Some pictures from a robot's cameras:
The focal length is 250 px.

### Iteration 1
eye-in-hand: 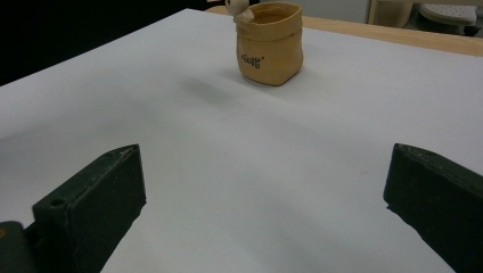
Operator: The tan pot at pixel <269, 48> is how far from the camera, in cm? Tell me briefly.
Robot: Around 27.2 cm.
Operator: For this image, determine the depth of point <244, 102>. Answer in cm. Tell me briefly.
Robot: About 29.2 cm from the camera.
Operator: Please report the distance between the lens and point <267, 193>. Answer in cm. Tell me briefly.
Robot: Around 19.5 cm.
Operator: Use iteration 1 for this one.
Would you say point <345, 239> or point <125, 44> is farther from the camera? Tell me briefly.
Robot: My answer is point <125, 44>.

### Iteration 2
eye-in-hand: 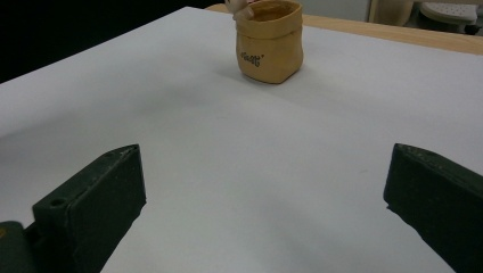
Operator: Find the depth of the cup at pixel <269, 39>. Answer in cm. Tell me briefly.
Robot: I'd say 26.4 cm.
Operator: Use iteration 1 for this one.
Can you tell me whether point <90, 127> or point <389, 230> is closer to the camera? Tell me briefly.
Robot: That would be point <389, 230>.

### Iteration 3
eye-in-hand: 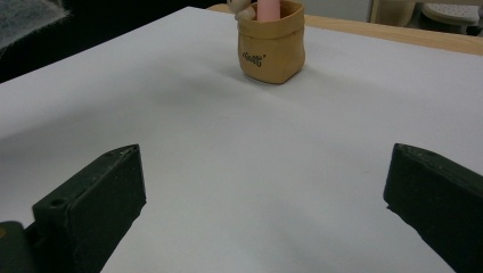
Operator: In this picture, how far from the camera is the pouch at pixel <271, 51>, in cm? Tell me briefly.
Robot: 27.3 cm.
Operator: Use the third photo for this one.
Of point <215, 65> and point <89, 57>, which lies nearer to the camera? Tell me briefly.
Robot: Point <215, 65> is in front.
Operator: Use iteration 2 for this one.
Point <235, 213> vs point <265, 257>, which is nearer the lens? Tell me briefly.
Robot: Point <265, 257> is closest.
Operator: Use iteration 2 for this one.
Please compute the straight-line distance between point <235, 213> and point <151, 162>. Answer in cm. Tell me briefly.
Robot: It's about 10.7 cm.
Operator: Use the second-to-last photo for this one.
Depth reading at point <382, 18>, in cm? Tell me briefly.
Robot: Approximately 135.5 cm.
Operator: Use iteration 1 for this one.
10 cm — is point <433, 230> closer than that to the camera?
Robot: Yes
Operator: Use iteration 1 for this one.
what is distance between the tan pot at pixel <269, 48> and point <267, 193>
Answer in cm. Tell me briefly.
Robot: The distance is about 16.2 cm.
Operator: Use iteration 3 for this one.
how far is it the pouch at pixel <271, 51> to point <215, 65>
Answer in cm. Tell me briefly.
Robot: I'd say 12.2 cm.
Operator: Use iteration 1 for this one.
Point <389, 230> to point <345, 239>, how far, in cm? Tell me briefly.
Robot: Around 2.8 cm, point to point.
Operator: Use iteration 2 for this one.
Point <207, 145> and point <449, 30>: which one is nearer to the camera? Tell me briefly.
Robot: That would be point <207, 145>.
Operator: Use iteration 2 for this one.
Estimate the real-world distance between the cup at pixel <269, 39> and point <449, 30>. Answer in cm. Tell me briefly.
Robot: About 179.4 cm, straight-line.
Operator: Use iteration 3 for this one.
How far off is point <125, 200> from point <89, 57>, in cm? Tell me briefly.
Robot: About 53.6 cm, straight-line.
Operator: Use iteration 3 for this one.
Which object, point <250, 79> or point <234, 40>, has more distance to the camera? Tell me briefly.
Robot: Point <234, 40> is deeper.
